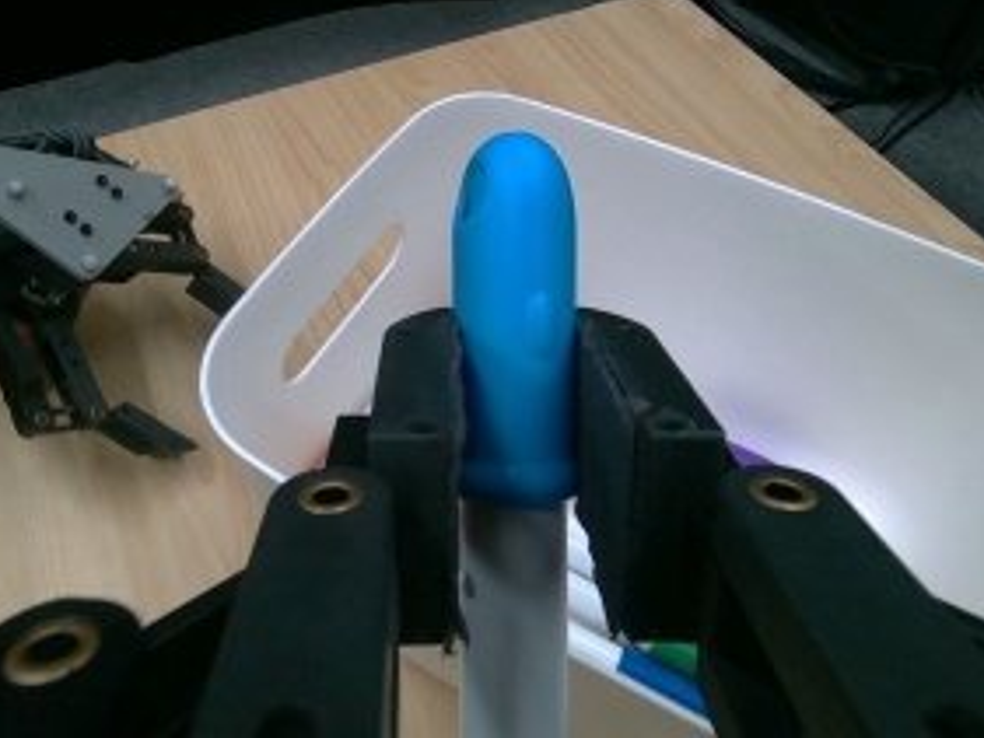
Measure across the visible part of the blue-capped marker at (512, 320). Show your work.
Real span: about 1.4 cm
Edge pixels: (456, 320), (572, 320)
Apparent span = 572 - 456 = 116 px
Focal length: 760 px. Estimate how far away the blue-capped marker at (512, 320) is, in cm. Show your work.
Distance = focal length * real span / apparent span = 760 * 1.4 / 116 = 9.2 cm
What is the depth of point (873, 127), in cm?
160.0
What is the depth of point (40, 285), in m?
0.317
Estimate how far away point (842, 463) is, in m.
0.346
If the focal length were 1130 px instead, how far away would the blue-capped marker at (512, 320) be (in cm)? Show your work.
Distance = focal length * real span / apparent span = 1130 * 1.4 / 116 = 13.6 cm
